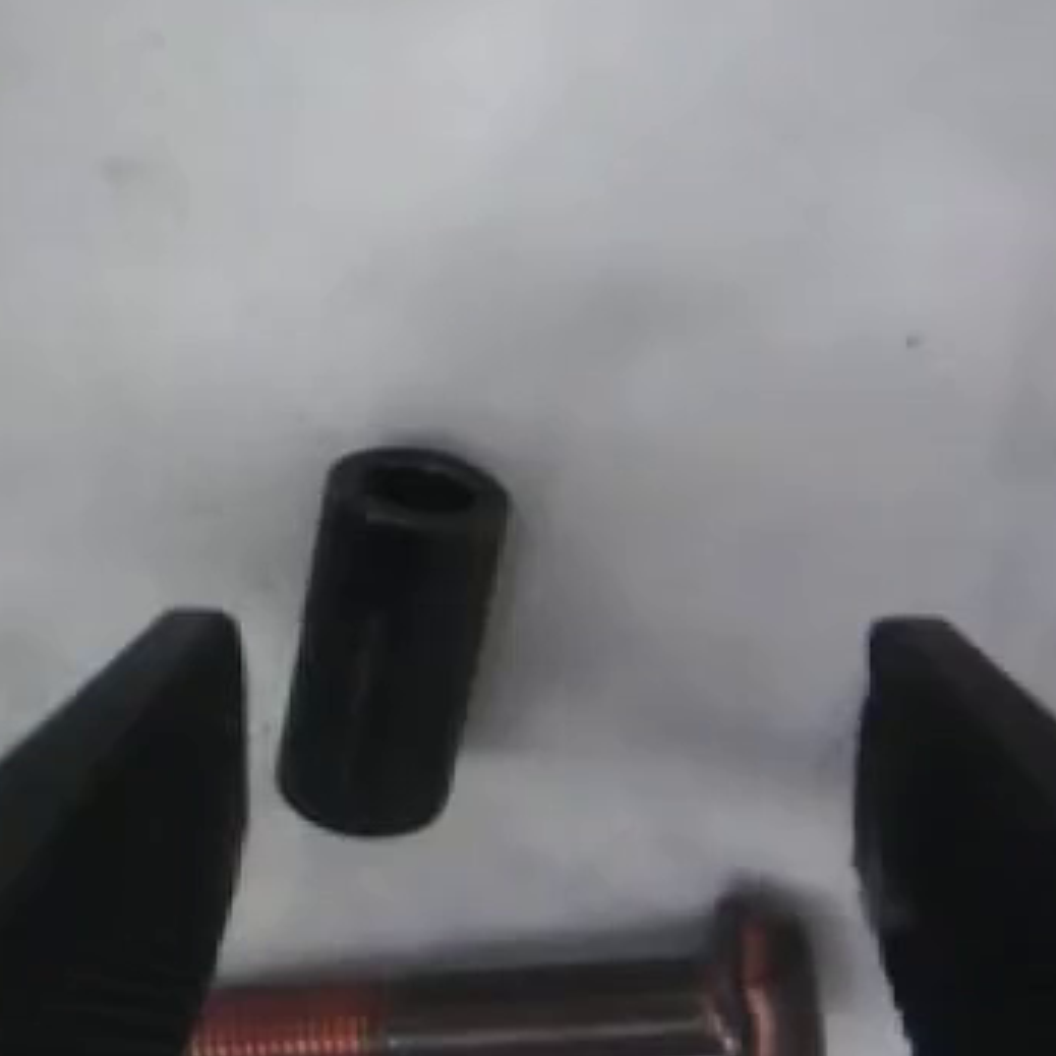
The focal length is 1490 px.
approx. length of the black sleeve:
39 millimeters
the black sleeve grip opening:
18 millimeters
